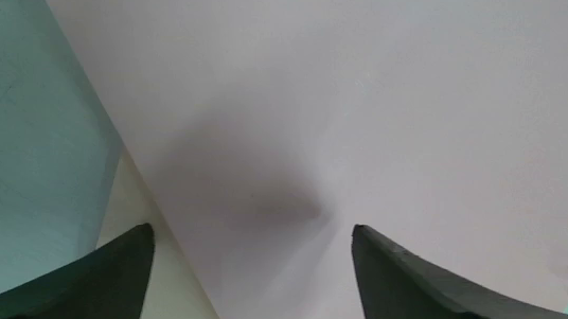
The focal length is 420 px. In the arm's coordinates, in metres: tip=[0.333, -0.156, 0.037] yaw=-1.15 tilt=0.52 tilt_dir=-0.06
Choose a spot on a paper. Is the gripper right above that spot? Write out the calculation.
Paper: pixel (301, 84)
Where the gripper would land: (239, 209)
Gap right in the picture ~ 0.023 m
Gap up in the picture ~ 0.050 m
Picture right, in the arm's axes = (cos(yaw), sin(yaw)) = (cos(-1.15), sin(-1.15)) = (0.408, -0.913)
Picture up, in the arm's axes = (-sin(yaw), cos(yaw)) = (0.913, 0.408)
Move = gap right * picture right + gap up * picture up = 0.023 * (0.408, -0.913) + 0.050 * (0.913, 0.408) = (0.055, -0.001) m
Goal = tip + move = (0.333, -0.156) + (0.055, -0.001) = (0.388, -0.157) m
Distance to move = sqrt(0.055**2 + (-0.001)**2) = 0.055 m
Lined up (within 0.02 m)? 0.055 >= 0.02, so no
